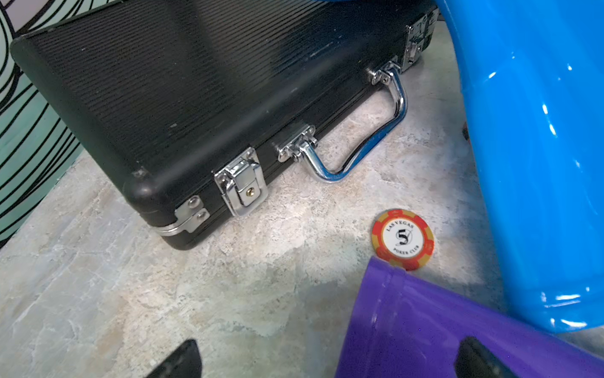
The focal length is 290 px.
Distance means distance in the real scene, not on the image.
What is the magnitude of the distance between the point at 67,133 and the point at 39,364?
196mm

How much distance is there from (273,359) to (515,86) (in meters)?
0.18

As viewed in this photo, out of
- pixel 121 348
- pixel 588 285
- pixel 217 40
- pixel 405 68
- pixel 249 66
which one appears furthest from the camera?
pixel 405 68

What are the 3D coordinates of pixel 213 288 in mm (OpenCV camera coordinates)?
(-52, 56, 180)

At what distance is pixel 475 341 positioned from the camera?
83mm

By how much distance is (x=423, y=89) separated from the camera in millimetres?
259

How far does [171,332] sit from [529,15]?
25.0 cm

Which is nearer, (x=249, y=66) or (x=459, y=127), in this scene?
(x=249, y=66)

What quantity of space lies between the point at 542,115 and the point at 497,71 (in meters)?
0.03

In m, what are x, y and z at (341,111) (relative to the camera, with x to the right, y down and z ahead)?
(0.032, -0.058, 0.225)

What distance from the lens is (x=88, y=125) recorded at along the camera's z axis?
0.18m

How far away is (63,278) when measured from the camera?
0.20m

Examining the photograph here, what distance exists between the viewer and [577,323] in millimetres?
116

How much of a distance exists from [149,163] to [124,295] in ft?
0.27

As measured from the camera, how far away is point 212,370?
0.512 feet

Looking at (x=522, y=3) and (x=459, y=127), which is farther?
(x=459, y=127)

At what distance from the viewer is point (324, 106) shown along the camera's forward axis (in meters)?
0.20

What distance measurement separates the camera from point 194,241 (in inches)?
7.11

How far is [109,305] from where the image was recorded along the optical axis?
18.3cm

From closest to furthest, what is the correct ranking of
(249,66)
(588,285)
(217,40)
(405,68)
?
(588,285) → (249,66) → (217,40) → (405,68)

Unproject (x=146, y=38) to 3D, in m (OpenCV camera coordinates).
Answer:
(-0.118, -0.109, 0.231)

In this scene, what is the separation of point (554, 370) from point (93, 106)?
0.27 m

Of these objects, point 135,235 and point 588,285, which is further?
point 135,235
